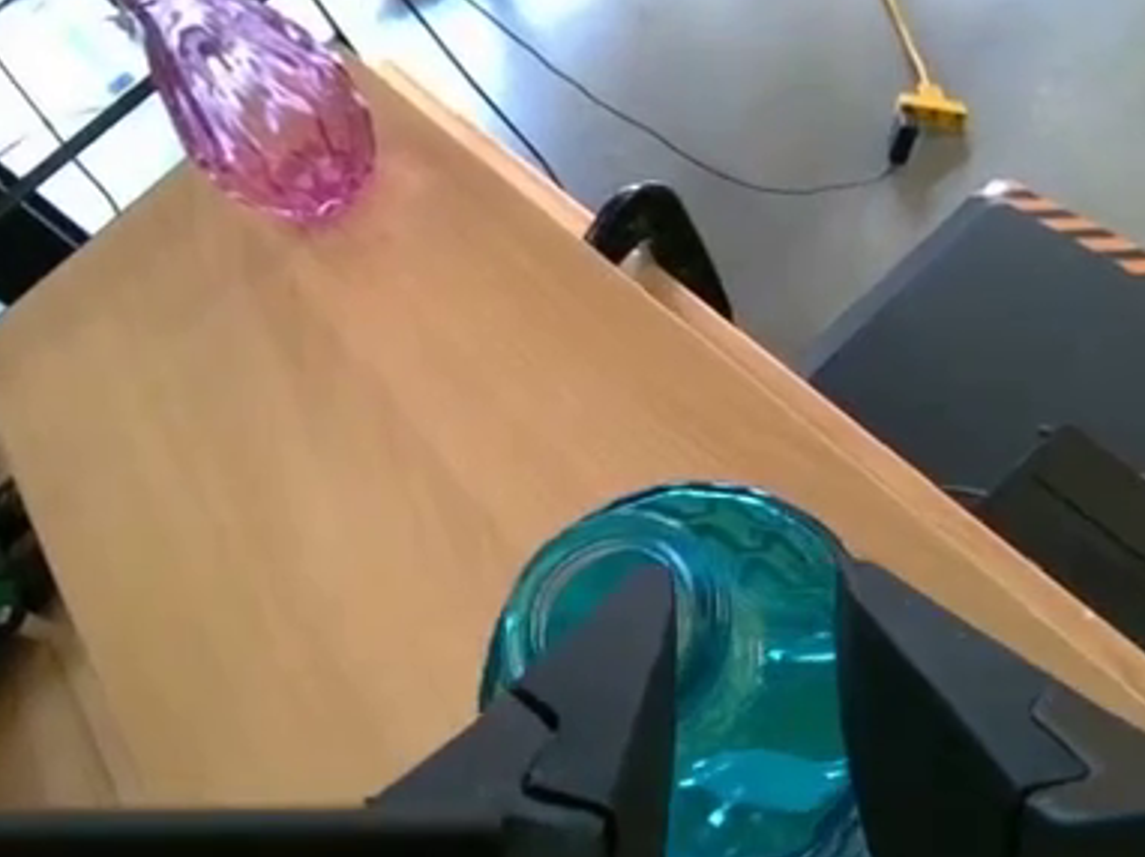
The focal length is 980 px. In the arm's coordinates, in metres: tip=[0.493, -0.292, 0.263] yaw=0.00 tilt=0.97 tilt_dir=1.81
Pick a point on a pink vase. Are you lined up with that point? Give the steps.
Pink vase: at (268, 109)
Going straight down, the gripper lands at: (898, 818)
Offset right in the image ~ -0.164 m
Offset up in the image ~ 0.216 m
Image right, in the arm's axes = (cos(yaw), sin(yaw)) = (cos(0.00), sin(0.00)) = (1.000, 0.000)
Image up, in the arm's axes = (-sin(yaw), cos(yaw)) = (0.000, 1.000)
Move = offset right * image right + offset up * image up = -0.164 * (1.000, 0.000) + 0.216 * (0.000, 1.000) = (-0.164, 0.216) m
Target = tip + move = (0.493, -0.292) + (-0.164, 0.216) = (0.329, -0.076) m
Distance to move = sqrt((-0.164)**2 + 0.216**2) = 0.271 m
Lined up (within 0.02 m)? 0.271 >= 0.02, so no
